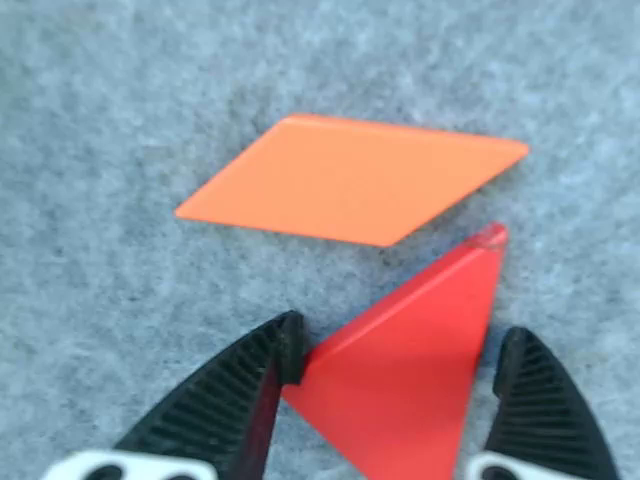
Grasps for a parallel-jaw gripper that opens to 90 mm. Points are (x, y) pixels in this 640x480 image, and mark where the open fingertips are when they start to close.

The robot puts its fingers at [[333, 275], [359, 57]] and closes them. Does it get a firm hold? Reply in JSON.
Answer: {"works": true}

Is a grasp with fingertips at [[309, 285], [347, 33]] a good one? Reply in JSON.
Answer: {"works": true}

